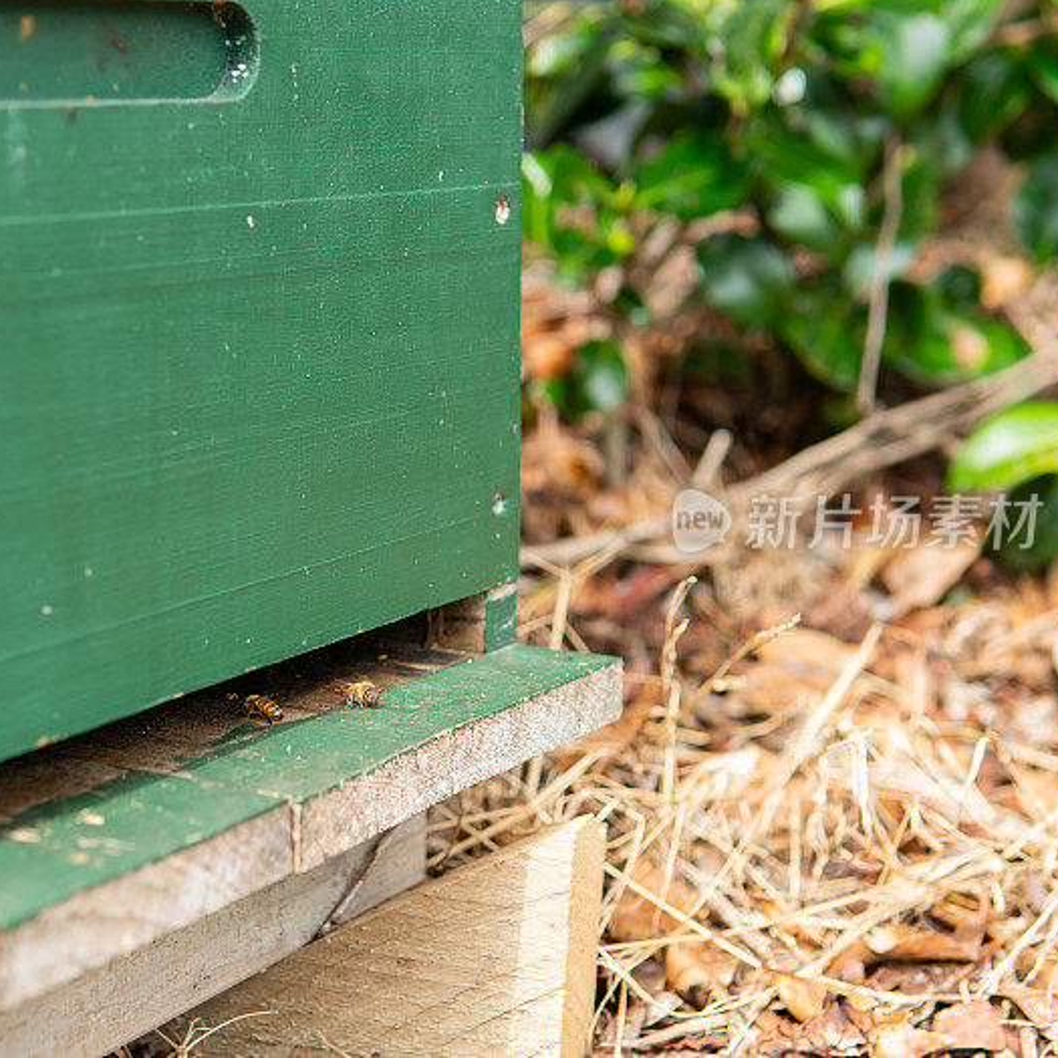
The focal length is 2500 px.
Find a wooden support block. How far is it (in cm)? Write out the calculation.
Location: (442, 968)
Opposite edges: (168, 1032), (595, 915)
Size in the image = sqrt((595 - 168)**2 + (1032 - 915)**2) = 443 px
Actual size ~ 15.8 cm
Distance from the camera = focal length * actual size / size in the image = 2500 * 15.8 / 443 = 89.2 cm
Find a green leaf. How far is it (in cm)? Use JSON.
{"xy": [1018, 444], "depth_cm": 120.0}
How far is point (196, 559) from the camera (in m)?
0.748
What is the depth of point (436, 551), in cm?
83.8
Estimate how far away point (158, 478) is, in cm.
73.4
